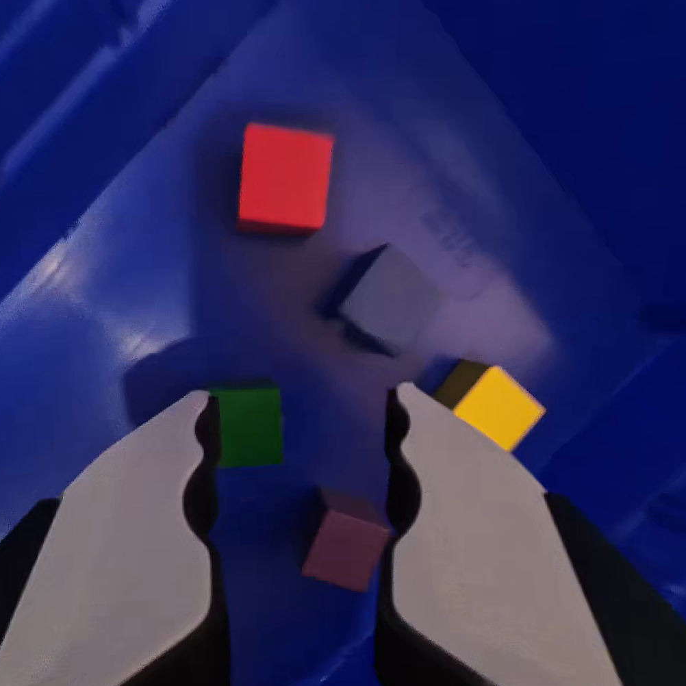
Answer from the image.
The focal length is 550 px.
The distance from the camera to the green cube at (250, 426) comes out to 168mm.
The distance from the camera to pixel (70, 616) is 66mm.
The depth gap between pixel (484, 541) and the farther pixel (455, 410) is 103mm.
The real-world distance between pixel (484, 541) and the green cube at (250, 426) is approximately 99mm.
